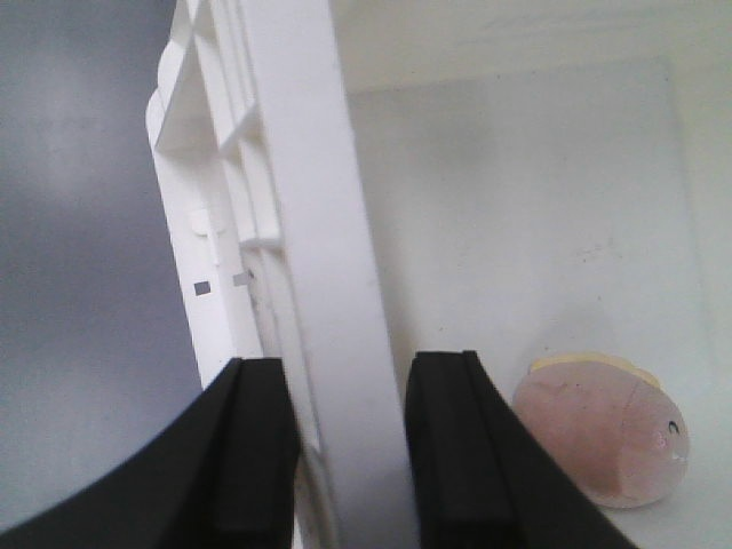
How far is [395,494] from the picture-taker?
0.086 metres

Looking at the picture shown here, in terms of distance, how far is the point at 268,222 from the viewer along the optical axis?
0.373 feet

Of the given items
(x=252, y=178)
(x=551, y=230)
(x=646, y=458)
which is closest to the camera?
(x=252, y=178)

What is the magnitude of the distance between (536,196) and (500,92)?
0.073 metres

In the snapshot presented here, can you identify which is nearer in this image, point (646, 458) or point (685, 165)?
point (646, 458)

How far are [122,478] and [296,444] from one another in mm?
33

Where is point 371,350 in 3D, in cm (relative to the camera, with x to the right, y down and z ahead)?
(0.3, 1.5, 8.5)

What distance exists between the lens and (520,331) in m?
0.377

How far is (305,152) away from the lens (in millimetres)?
86

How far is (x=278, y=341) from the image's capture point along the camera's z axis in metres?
0.119

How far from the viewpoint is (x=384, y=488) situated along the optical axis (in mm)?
86

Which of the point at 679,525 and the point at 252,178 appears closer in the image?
the point at 252,178

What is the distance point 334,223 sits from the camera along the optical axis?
86 millimetres

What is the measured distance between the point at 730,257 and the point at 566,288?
125mm

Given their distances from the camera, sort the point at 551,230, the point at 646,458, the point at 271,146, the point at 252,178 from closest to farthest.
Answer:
the point at 271,146, the point at 252,178, the point at 646,458, the point at 551,230

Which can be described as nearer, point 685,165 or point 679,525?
point 679,525

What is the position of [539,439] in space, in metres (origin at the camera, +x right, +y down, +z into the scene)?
(0.098, 0.100, 0.297)

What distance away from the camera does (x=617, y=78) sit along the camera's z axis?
0.388 metres

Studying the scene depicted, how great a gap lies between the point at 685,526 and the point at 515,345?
13.3 cm

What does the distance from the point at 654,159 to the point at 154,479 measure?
417mm

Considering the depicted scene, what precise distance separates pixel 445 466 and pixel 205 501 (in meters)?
0.031

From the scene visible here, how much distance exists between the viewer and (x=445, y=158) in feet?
1.192

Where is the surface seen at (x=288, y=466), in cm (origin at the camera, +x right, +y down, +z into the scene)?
(-1.0, 3.3, 8.7)
